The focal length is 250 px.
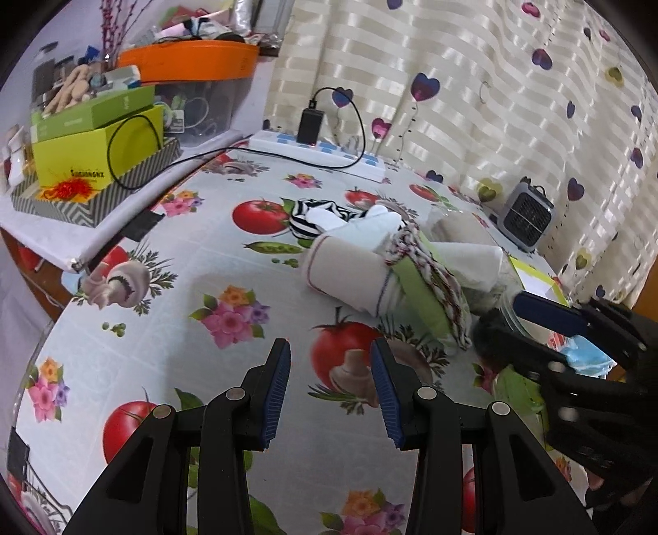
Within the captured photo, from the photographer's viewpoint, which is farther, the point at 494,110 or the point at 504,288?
the point at 494,110

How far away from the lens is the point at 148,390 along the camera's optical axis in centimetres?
12.4

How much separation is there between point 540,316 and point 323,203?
0.23 m

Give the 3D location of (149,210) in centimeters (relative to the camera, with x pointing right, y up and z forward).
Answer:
(-21.2, 8.2, 23.7)

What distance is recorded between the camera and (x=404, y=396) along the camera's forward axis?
0.08 metres

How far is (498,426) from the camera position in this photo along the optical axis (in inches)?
2.17

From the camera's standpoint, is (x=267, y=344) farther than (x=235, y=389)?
Yes

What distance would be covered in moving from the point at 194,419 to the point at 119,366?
0.386 feet

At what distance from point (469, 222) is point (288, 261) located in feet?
0.70

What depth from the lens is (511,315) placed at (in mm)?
178

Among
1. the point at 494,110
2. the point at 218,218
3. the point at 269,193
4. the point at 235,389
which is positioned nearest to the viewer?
the point at 235,389

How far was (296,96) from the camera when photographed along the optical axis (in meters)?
0.45

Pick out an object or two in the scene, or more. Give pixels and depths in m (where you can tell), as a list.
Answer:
- curtain (473, 82)
- striped sock (306, 214): 0.248 m
- folded cloth (428, 288): 0.174 m
- power strip (321, 152): 0.408 m
- small heater (524, 214): 0.415 m
- rolled towel (346, 276): 0.190 m

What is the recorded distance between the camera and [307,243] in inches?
10.29

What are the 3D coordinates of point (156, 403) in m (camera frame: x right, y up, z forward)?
(-0.110, -0.079, 0.120)

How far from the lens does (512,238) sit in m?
0.46

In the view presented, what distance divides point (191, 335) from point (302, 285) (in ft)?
0.34

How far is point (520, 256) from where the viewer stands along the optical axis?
0.43 metres
